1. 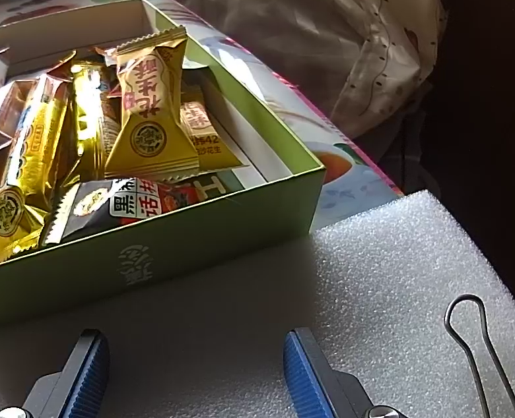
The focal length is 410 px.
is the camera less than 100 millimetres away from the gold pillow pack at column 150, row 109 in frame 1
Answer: no
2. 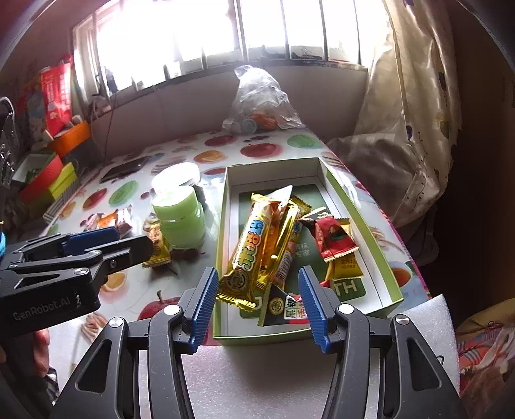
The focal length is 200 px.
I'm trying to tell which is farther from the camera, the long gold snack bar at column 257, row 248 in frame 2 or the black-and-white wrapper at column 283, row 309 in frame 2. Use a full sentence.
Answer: Ranking the long gold snack bar at column 257, row 248 in frame 2 and the black-and-white wrapper at column 283, row 309 in frame 2 by depth, the farther comes out as the long gold snack bar.
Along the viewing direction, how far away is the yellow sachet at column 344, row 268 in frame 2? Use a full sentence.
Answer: In camera coordinates, the yellow sachet at column 344, row 268 in frame 2 has a depth of 164 millimetres.
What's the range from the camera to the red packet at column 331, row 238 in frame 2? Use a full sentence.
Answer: Relative to the camera, the red packet at column 331, row 238 in frame 2 sits at a depth of 175 millimetres.
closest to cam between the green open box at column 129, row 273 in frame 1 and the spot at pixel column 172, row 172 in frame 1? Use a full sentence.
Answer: In the depth comparison of the green open box at column 129, row 273 in frame 1 and the spot at pixel column 172, row 172 in frame 1, the closer one is the green open box at column 129, row 273 in frame 1.
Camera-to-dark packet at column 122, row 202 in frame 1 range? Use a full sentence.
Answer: From the lens, the dark packet at column 122, row 202 in frame 1 is about 139 millimetres away.
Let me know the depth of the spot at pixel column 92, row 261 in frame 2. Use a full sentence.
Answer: The camera is separated from the spot at pixel column 92, row 261 in frame 2 by 78 millimetres.
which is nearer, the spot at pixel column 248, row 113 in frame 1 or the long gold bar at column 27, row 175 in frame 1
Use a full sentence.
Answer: Of the spot at pixel column 248, row 113 in frame 1 and the long gold bar at column 27, row 175 in frame 1, the camera is closer to the long gold bar at column 27, row 175 in frame 1.
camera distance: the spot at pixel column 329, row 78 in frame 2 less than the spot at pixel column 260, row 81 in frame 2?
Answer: no
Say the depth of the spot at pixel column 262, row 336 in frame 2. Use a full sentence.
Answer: The scene depth at the spot at pixel column 262, row 336 in frame 2 is 117 millimetres.
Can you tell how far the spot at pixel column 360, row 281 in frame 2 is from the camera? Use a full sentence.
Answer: From the lens, the spot at pixel column 360, row 281 in frame 2 is about 167 millimetres away.
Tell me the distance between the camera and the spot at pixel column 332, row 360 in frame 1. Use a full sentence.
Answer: The distance between the camera and the spot at pixel column 332, row 360 in frame 1 comes out to 125 millimetres.
